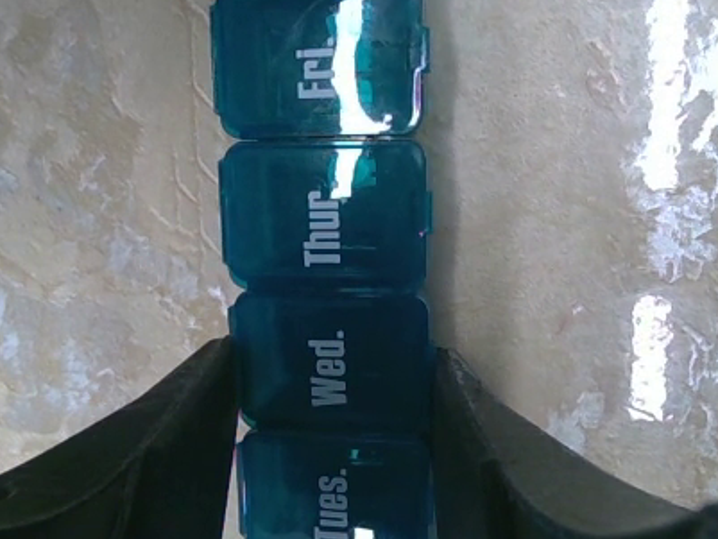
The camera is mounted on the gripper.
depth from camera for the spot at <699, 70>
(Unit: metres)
0.134 metres

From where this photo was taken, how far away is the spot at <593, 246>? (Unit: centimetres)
14.4 centimetres

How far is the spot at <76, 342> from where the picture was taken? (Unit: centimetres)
17.1 centimetres

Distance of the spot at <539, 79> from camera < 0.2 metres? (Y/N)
Y

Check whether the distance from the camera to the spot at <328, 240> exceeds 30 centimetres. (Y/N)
N

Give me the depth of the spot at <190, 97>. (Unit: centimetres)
15.4 centimetres

